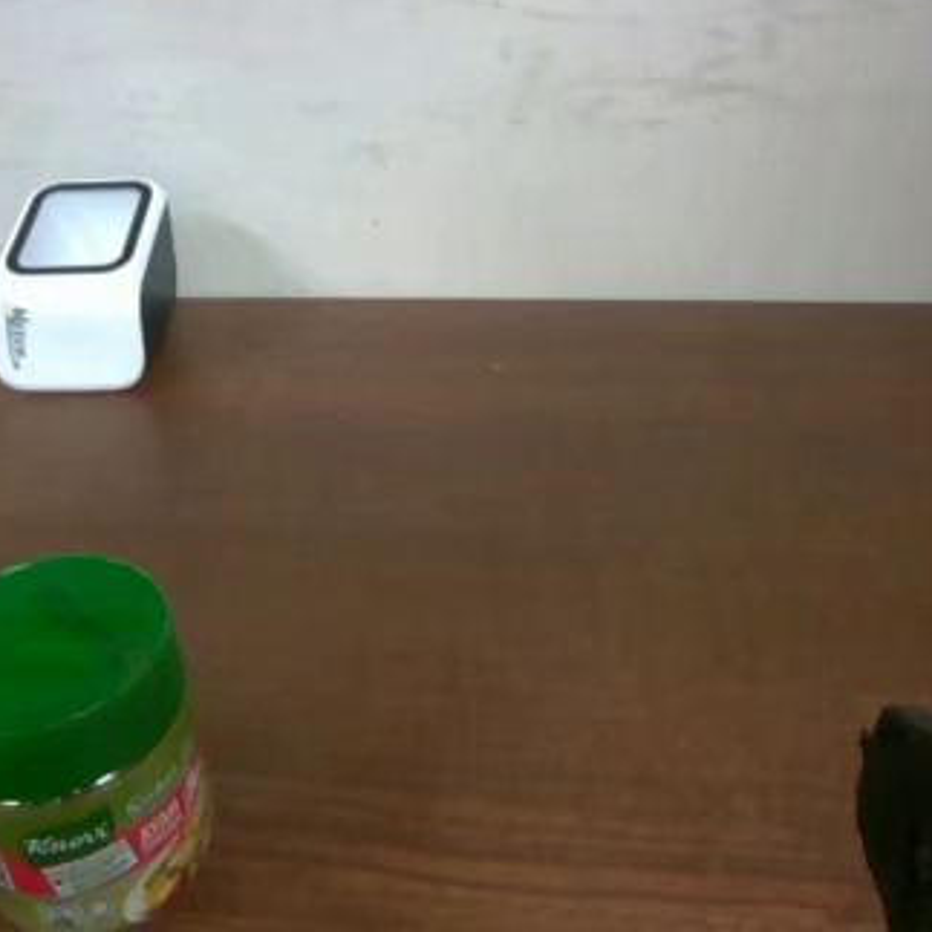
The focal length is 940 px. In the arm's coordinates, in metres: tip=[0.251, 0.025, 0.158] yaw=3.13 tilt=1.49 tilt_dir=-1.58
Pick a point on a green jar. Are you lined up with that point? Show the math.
Green jar: pixel (47, 667)
Where the gripper would land if it went straight down: below the picture
Error right in the picture ≈ -0.086 m
Error up in the picture ≈ 0.102 m
Picture right, in the arm's axes = (cos(yaw), sin(yaw)) = (cos(3.13), sin(3.13)) = (-1.000, 0.012)
Picture up, in the arm's axes = (-sin(yaw), cos(yaw)) = (-0.012, -1.000)
Move = error right × picture right + error up × picture up = -0.086 × (-1.000, 0.012) + 0.102 × (-0.012, -1.000) = (0.085, -0.103) m
Target = tip + move = (0.251, 0.025) + (0.085, -0.103) = (0.336, -0.078) m
Distance to move = √(0.085² + (-0.103)²) = 0.134 m
Lined up (within 0.02 m)? 0.134 ≥ 0.02, so no
